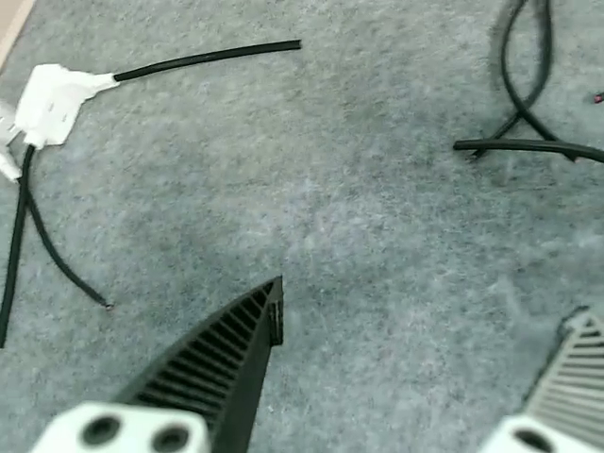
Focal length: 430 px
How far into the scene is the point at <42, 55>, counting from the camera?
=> 33.4 centimeters.
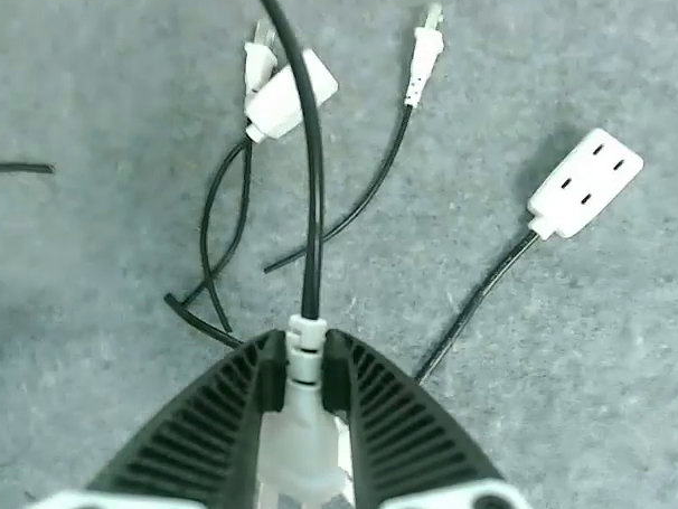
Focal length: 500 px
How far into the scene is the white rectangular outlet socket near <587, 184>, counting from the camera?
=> 24.3 centimeters.
